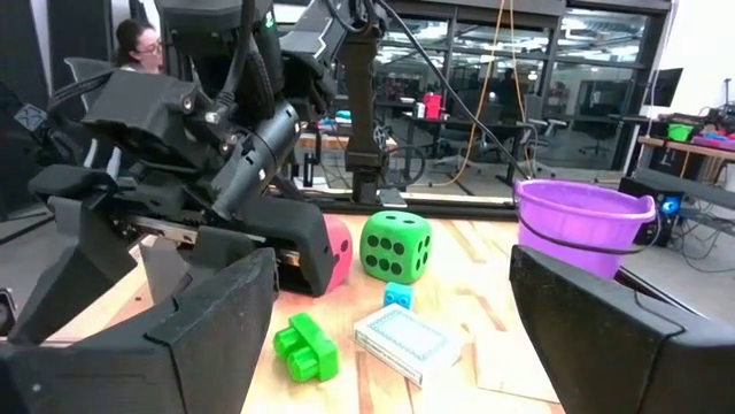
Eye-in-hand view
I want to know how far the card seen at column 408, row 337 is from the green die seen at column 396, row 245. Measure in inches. ~5.5 inches
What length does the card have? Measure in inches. ~3.7 inches
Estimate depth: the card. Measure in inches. ~14.5 inches
